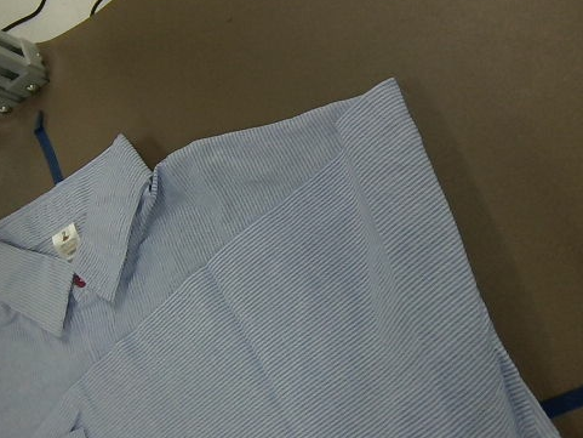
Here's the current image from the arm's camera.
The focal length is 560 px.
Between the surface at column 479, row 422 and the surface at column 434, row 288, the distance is seventy-five millimetres.
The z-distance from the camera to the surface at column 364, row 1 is three hundred seventy-three millimetres.
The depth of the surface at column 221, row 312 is three hundred eighty-three millimetres.
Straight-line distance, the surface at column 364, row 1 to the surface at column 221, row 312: two hundred twenty-eight millimetres.
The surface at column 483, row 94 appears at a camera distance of three hundred thirty-seven millimetres.
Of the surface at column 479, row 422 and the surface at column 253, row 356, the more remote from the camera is the surface at column 253, row 356.
